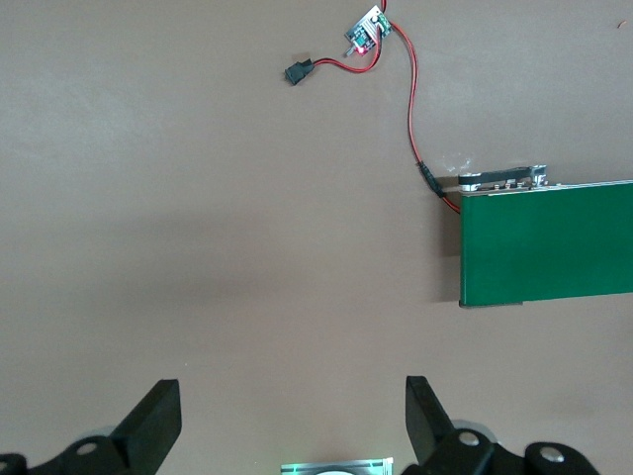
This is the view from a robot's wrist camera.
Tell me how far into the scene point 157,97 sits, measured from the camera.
Somewhere near 50.9 cm.

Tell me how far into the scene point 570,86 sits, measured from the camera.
Somewhere near 50.7 cm.

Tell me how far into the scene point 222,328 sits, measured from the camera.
Somewhere near 59.5 cm.

